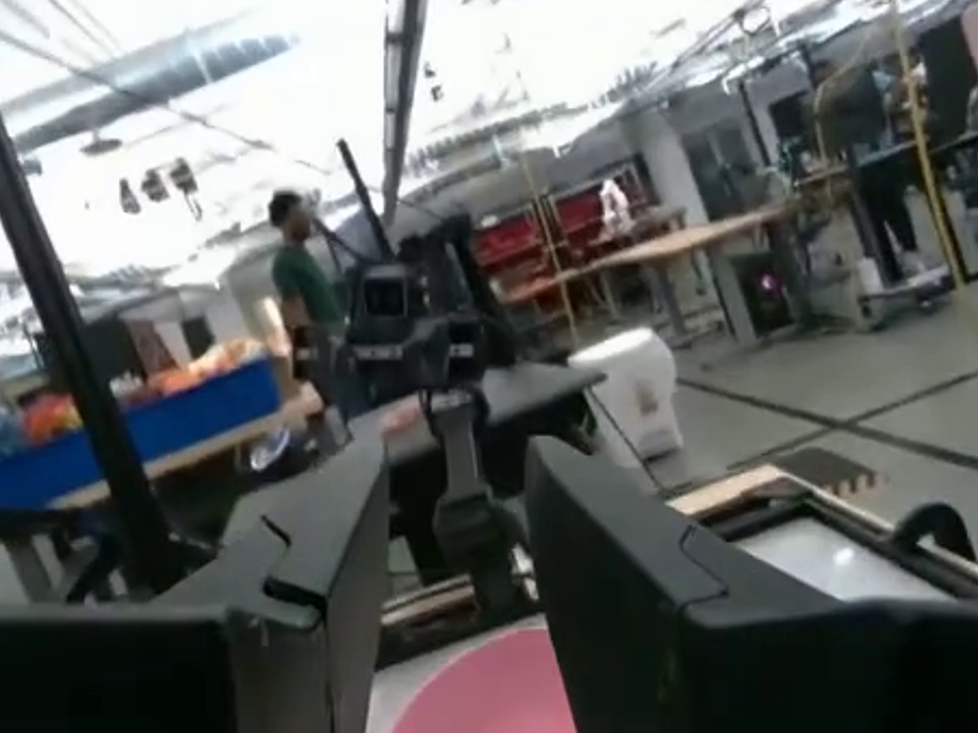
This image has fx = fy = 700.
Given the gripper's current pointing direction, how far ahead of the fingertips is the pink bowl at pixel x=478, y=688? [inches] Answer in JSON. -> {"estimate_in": 9.9}
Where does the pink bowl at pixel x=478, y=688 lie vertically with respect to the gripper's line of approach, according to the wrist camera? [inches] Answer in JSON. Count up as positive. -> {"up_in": -12.3}
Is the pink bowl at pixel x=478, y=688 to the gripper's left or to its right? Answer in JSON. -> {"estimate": "right"}
